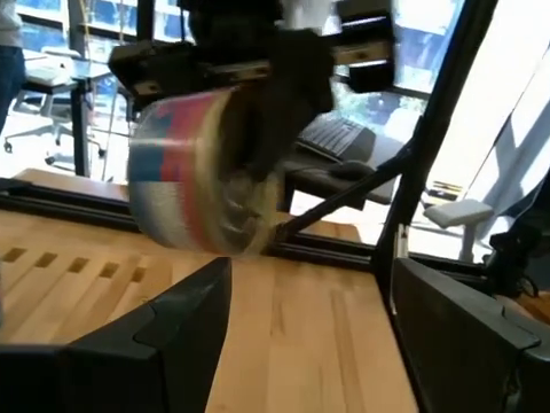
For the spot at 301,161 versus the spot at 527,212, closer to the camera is the spot at 527,212.
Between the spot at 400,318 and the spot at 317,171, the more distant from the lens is the spot at 317,171.
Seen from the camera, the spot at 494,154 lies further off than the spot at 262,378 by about 2.423 m.
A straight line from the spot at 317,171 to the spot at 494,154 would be 2.563 m long.
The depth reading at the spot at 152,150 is 0.161 m.
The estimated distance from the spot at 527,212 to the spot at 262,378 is 0.595 m.
